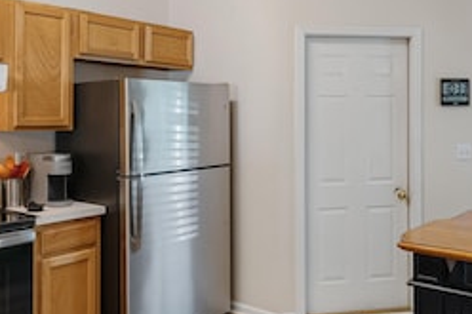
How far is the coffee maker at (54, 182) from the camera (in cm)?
326.2
